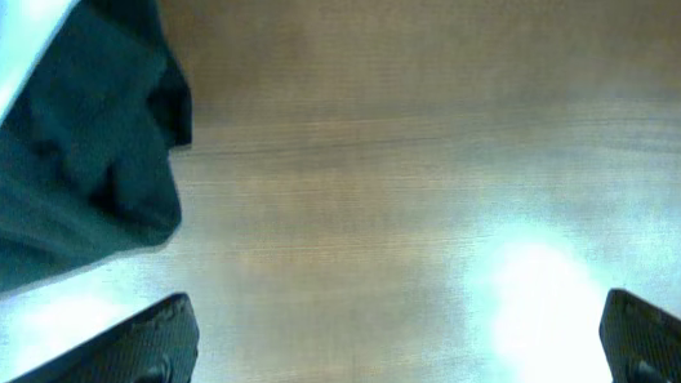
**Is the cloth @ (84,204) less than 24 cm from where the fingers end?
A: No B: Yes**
B: Yes

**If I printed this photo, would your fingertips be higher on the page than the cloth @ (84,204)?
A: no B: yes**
A: no

